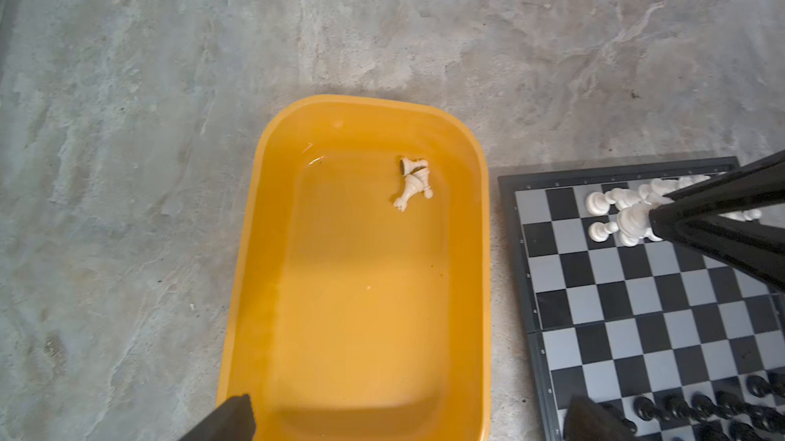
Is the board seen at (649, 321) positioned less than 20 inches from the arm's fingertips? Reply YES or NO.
YES
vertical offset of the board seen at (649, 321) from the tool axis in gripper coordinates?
down 4.3 inches
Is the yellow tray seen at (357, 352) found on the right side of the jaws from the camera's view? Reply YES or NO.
NO
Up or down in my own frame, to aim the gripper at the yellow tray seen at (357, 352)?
down
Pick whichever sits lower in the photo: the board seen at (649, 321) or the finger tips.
the finger tips
